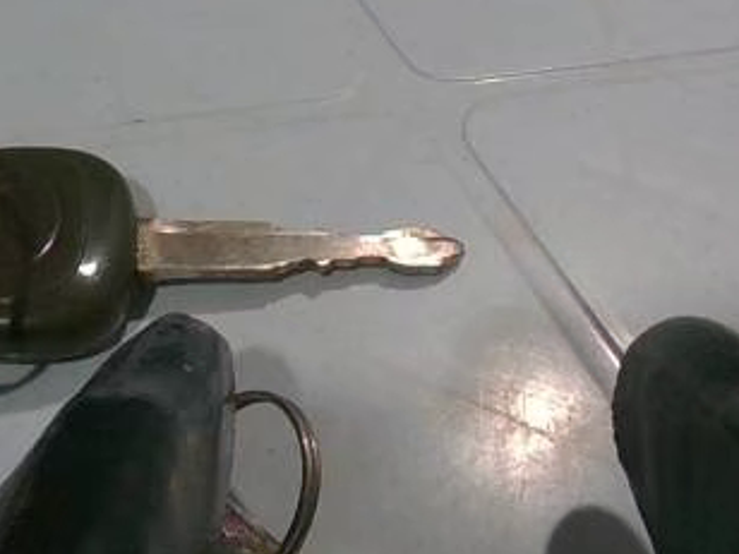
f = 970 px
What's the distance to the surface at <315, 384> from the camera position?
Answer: 12 centimeters
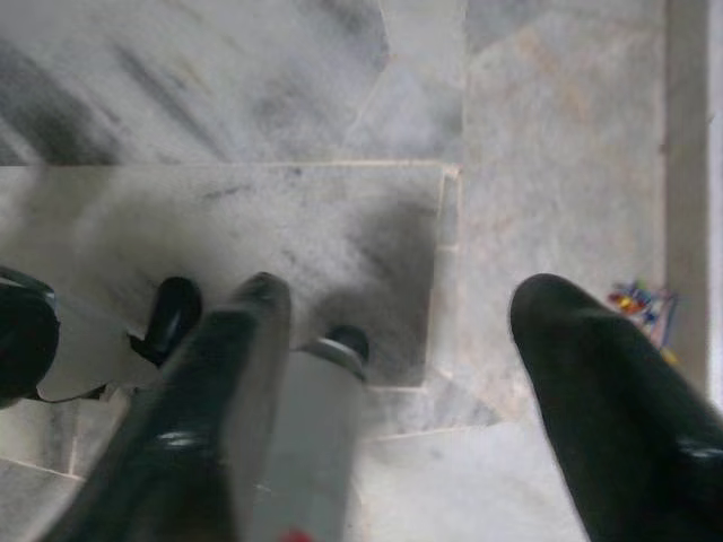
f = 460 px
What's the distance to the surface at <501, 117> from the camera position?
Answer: 67 centimeters
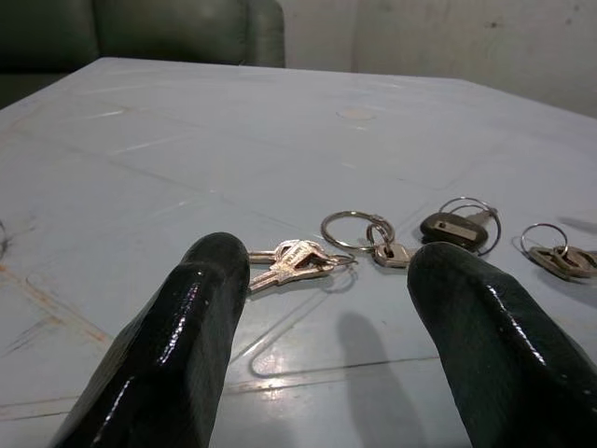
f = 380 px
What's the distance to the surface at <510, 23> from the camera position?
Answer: 89 centimeters
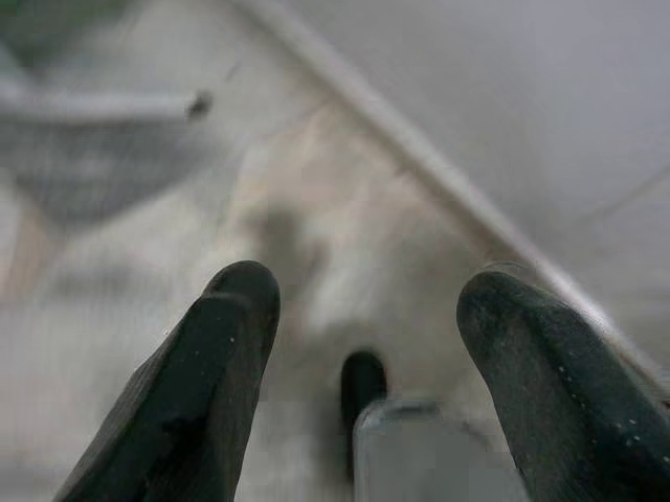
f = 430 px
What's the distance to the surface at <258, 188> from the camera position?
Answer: 74 centimeters
